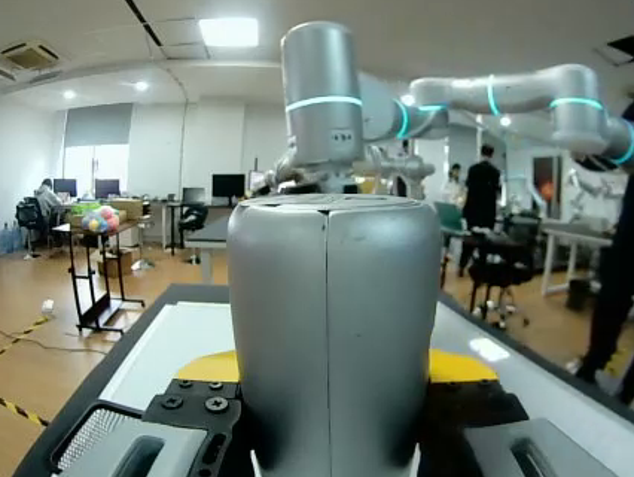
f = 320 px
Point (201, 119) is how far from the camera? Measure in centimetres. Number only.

449.9

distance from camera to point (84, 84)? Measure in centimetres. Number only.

320.9

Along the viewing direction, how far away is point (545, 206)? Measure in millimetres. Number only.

4011

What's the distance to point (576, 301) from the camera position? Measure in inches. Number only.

91.2

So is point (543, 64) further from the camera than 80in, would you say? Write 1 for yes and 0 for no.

1

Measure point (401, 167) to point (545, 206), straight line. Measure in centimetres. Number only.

368.3

